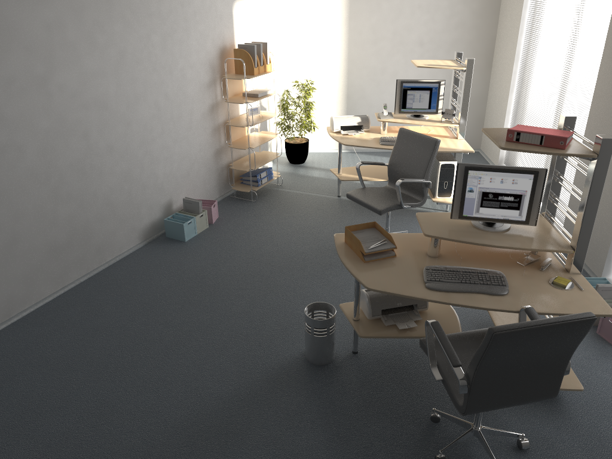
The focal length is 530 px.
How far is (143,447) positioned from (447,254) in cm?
215

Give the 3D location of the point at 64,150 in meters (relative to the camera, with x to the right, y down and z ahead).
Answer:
(-1.89, -0.62, 4.16)

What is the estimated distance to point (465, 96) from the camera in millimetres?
5484

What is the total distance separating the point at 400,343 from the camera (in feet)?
12.3

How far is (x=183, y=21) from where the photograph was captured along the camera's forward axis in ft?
16.5

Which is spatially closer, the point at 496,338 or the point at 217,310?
the point at 496,338

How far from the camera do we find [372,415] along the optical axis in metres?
3.15

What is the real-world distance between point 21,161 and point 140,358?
168 cm

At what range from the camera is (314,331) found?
12.1ft

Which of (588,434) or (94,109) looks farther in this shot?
(94,109)

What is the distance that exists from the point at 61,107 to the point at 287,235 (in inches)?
91.1

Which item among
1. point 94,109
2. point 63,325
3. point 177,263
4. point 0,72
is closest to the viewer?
point 0,72

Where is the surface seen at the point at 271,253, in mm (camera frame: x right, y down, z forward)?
(-321, 226, 4953)

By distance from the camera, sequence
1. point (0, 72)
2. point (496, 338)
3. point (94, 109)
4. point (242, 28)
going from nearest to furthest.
point (496, 338) < point (0, 72) < point (94, 109) < point (242, 28)

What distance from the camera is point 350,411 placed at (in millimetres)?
3180

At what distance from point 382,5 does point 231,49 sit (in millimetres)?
2282

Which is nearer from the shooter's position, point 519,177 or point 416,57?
point 519,177

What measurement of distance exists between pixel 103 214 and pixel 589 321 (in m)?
3.85

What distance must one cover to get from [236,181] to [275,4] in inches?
96.7

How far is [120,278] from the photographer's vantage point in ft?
15.0

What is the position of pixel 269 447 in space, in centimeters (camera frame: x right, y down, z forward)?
(-20, 121, 295)

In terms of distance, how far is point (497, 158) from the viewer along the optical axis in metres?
6.94

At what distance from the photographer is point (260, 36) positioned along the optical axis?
6.23 meters
